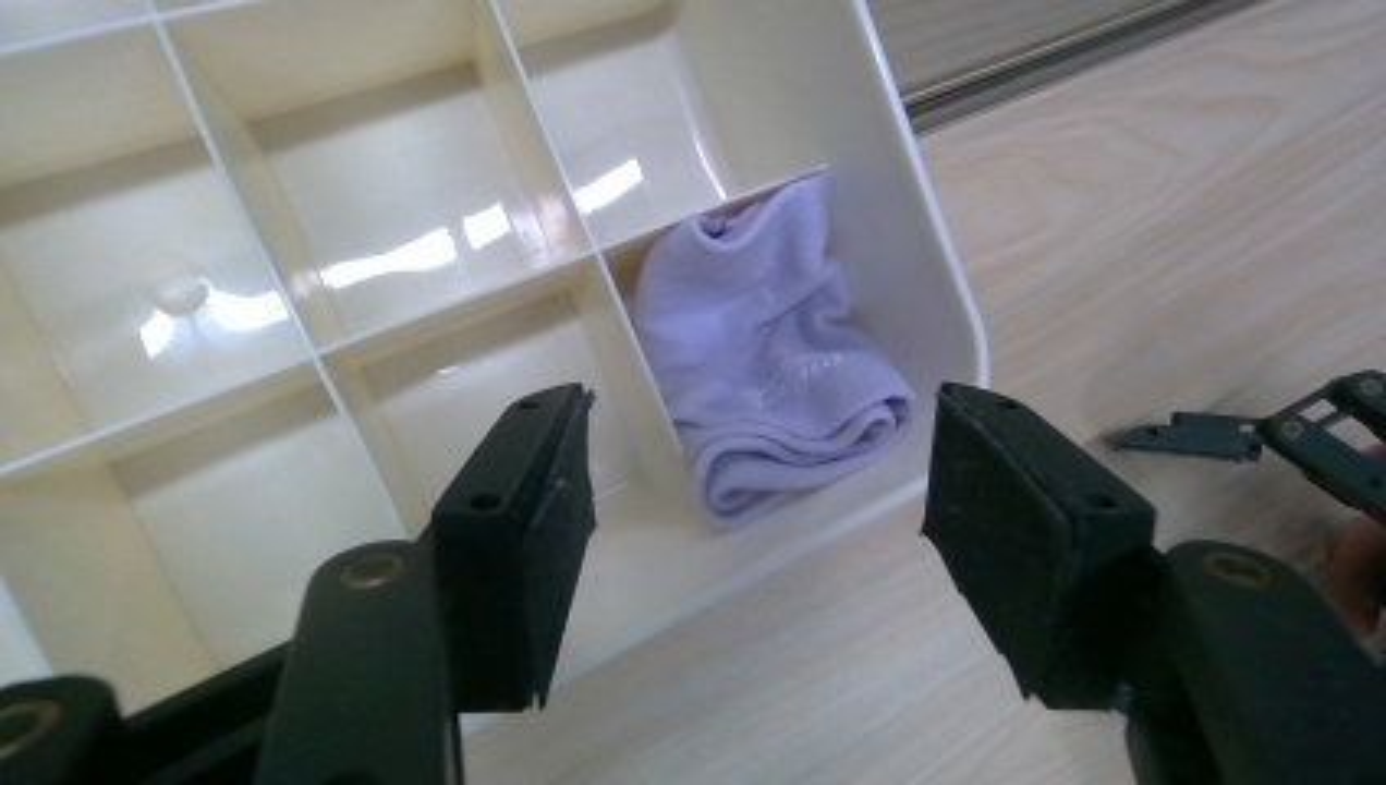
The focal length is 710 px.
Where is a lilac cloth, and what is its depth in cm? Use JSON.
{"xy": [786, 394], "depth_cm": 16.5}
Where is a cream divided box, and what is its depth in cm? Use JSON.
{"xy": [344, 194], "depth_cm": 17.5}
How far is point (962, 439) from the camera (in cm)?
9.1
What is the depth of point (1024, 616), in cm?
7.8
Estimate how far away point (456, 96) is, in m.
0.182
